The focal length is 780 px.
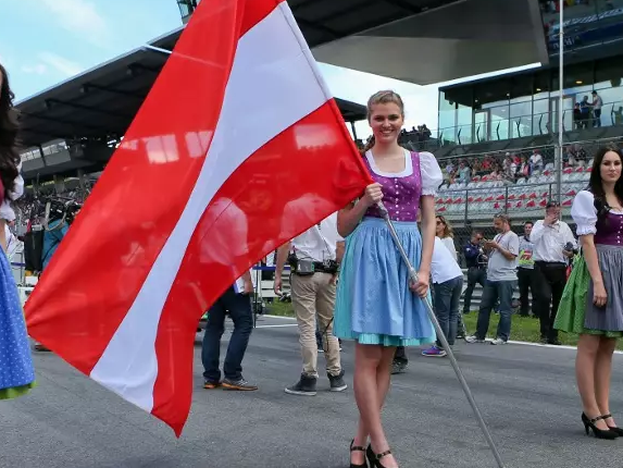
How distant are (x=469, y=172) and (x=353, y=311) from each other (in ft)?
51.1

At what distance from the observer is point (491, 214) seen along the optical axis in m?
17.7

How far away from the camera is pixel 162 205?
3484mm

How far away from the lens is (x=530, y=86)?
3081 cm

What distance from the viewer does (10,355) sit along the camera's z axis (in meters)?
2.83

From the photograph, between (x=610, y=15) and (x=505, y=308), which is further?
(x=610, y=15)

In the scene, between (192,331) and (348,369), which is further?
(348,369)

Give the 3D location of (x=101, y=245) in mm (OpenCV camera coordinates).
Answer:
(-900, 49, 3305)

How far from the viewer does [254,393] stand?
6.65 metres

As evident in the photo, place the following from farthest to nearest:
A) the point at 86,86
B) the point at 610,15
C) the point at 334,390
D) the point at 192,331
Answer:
the point at 86,86 > the point at 610,15 > the point at 334,390 > the point at 192,331

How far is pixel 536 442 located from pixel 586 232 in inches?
55.2

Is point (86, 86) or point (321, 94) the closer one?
point (321, 94)

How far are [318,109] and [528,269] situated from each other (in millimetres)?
10204

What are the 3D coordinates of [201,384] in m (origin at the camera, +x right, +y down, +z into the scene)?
(-1.00, 1.37, 7.03)

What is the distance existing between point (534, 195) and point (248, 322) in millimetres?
11513

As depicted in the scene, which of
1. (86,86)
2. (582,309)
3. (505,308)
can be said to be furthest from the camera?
(86,86)

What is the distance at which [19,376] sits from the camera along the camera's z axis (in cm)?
284

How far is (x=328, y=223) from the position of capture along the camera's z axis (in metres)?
7.14

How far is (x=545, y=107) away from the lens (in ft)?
78.9

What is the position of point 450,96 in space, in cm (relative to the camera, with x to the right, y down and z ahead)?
(593, -587, 3320)

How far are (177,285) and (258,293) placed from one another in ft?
32.1

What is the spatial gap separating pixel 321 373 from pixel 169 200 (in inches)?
186

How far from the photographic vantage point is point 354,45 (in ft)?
99.6
